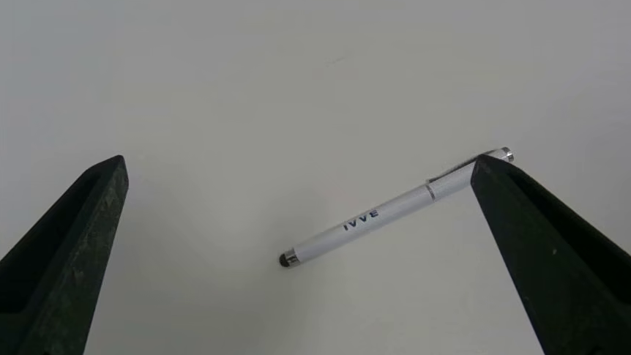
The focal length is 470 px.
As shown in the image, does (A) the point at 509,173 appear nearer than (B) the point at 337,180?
Yes

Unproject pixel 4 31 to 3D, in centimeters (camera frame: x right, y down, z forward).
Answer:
(-26.3, -12.5, 37.3)

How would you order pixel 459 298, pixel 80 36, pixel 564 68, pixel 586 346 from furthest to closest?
pixel 80 36
pixel 564 68
pixel 459 298
pixel 586 346

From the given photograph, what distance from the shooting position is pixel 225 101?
1.026 ft

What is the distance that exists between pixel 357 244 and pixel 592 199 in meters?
0.12

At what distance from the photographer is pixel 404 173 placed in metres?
0.28

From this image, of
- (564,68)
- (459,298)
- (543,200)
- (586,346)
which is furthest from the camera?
(564,68)

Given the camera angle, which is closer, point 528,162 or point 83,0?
point 528,162

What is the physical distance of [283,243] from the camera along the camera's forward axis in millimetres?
279

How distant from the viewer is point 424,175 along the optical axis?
0.28 meters

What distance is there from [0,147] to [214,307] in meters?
0.22

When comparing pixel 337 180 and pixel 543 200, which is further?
pixel 337 180

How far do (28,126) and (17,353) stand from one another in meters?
0.33

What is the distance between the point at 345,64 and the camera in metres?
0.30

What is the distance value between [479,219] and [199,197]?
16.5cm

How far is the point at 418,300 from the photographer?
0.26 metres

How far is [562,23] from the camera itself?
0.935 ft

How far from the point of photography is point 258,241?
0.28 meters

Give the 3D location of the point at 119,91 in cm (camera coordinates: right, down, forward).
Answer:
(-14.3, -6.3, 33.2)

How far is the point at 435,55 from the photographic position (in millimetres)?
294

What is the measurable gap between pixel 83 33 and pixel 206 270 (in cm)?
21.8

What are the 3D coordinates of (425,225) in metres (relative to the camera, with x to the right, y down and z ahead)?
(0.060, 0.027, 0.267)

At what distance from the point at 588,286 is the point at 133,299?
263 millimetres
